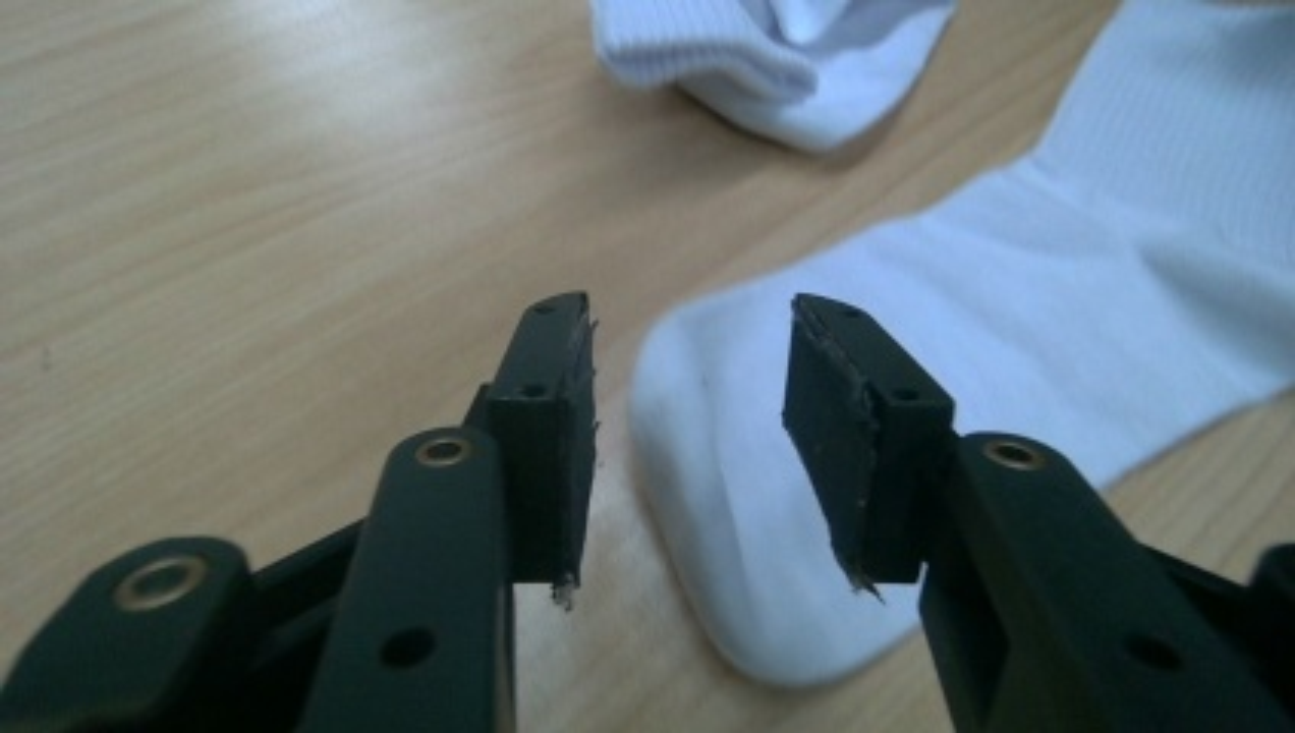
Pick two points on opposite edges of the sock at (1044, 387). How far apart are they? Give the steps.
Real size: about 8.2 cm
Opposite edges: (930, 213), (1107, 483)
Apparent size = sqrt((1107 - 930)^2 + (483 - 213)^2) = 323 px
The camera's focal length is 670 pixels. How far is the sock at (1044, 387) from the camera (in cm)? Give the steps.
Depth = focal length * real size / apparent size = 670 * 8.2 / 323 = 17.0 cm
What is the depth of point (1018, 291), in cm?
17.2
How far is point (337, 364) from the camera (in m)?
0.159
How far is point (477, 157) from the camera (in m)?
0.195
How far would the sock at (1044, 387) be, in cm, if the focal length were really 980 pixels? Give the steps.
Depth = focal length * real size / apparent size = 980 * 8.2 / 323 = 24.9 cm
